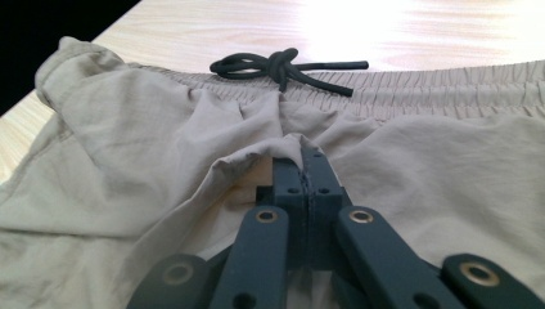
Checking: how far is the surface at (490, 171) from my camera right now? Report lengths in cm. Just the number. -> 11.1
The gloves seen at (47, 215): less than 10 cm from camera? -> no gloves in view
